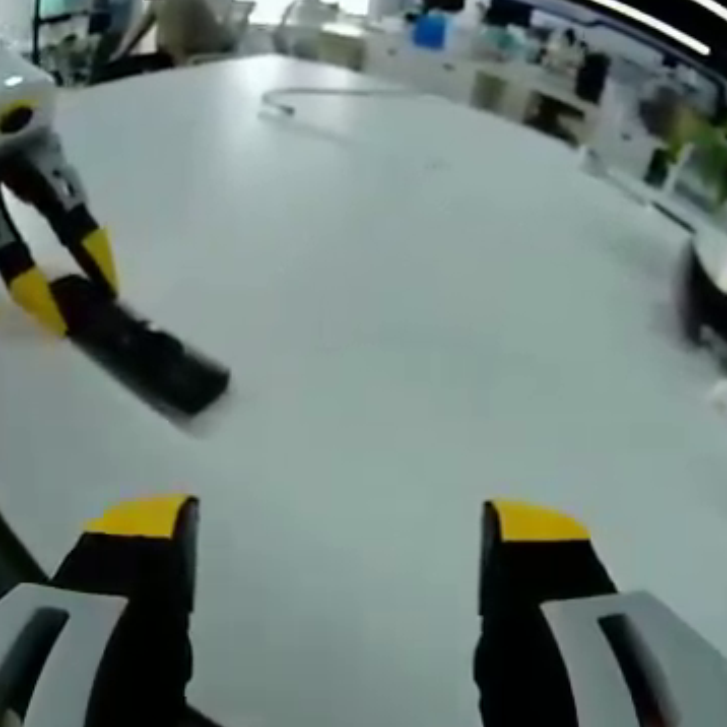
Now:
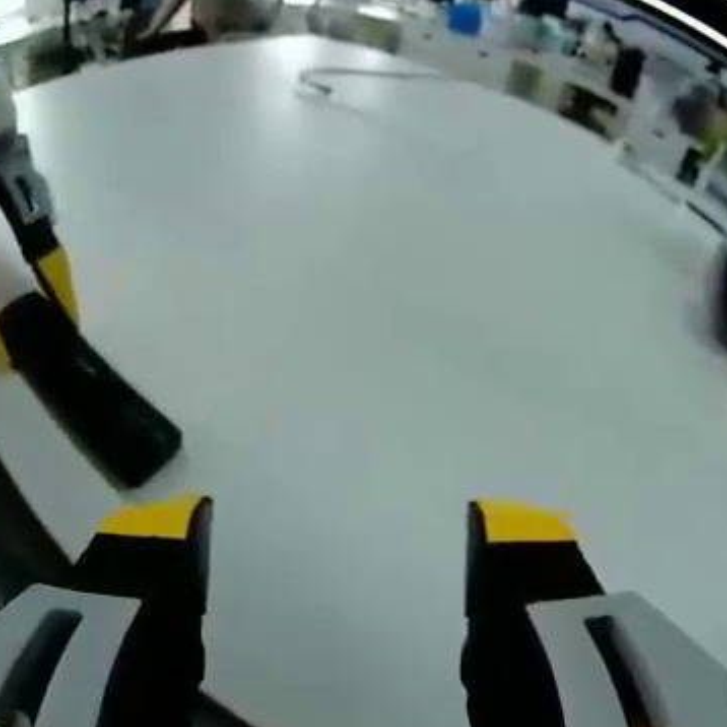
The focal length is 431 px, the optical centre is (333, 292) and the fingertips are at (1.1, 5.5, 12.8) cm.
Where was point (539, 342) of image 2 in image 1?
[506, 349]
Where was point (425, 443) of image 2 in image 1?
[404, 447]
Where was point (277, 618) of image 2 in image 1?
[265, 617]
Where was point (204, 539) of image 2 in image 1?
[191, 538]
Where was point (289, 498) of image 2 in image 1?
[272, 500]
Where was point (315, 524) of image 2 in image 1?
[300, 525]
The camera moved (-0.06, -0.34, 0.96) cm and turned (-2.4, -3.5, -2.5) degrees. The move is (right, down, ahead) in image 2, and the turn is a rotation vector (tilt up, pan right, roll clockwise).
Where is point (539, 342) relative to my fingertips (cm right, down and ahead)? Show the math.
In image 1: (506, 349)
Lens distortion: too large to triangulate
Depth ~ 27.7 cm
Right of the camera ~ 14.5 cm
Down from the camera ~ 3.5 cm
From the fingertips = (right, down, depth) - fingertips = (14.5, 3.5, 27.7) - (1.1, 5.5, 12.8) = (13.4, -2.0, 14.9) cm
Between the fingers? no
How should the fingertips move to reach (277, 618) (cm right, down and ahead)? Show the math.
In image 1: (265, 617)
Lens distortion: significant, but it mostly cancels in the depth
Without the rotation = (265, 617) rotated by (2.4, 3.5, 2.5) degrees = (280, 584)
Disparity in y = 584 - 618 = -34 px
Pixels from centre = 584 - 292 = 292 px
Depth = (focal length * move down - pixels from centre * move ahead) / disparity = (431 * (-0.34) - 292 * 0.96) / (-34) = (-146.54 - 280.32) / (-34) = -426.86 / (-34) = 12.6 cm
Right of the camera ~ -2.1 cm
Down from the camera ~ 12.2 cm
From the fingertips = (right, down, depth) - fingertips = (-2.1, 12.2, 12.6) - (1.1, 5.5, 12.8) = (-3.2, 6.7, -0.2) cm
Between the fingers? no
